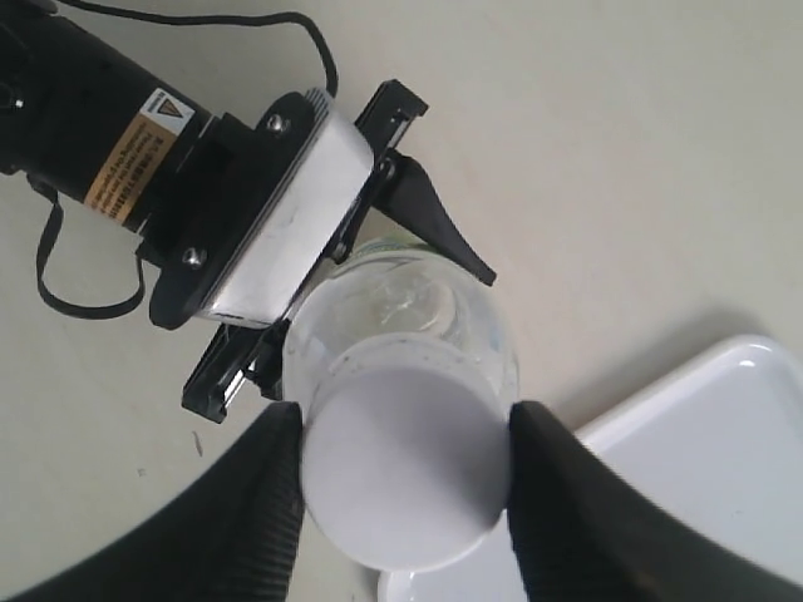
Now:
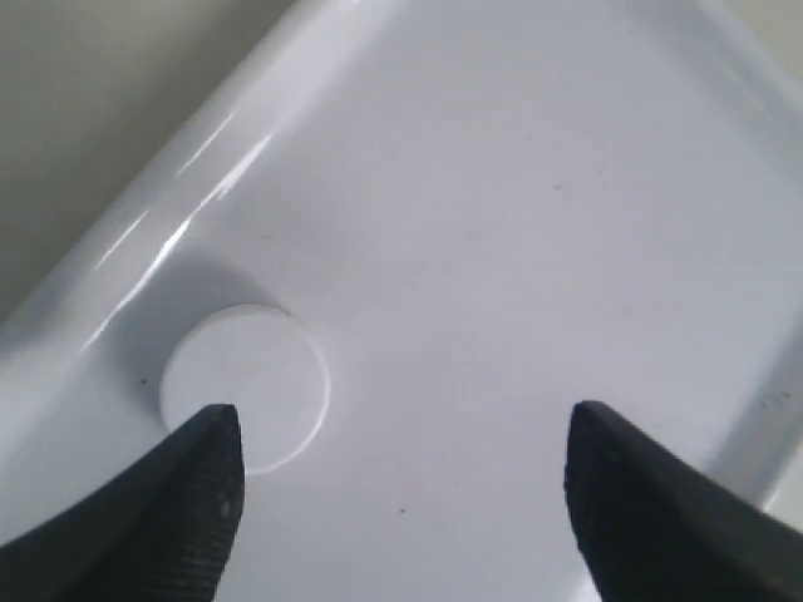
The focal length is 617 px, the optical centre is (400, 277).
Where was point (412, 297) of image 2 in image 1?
hidden
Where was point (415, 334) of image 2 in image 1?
hidden
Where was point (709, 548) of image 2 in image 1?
on the gripper
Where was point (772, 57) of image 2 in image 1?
out of view
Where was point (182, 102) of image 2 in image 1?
[578, 409]
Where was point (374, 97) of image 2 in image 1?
[667, 434]
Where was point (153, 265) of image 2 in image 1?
hidden
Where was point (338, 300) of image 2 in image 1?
hidden
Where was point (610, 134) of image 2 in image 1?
[784, 489]
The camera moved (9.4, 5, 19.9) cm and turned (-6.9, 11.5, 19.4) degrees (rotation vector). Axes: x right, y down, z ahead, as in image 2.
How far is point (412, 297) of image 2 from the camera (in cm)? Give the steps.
Match in image 1: hidden, so can't triangulate
Depth ≈ 16.7 cm
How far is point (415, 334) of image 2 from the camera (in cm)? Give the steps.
Match in image 1: hidden, so can't triangulate
Depth ≈ 16.8 cm
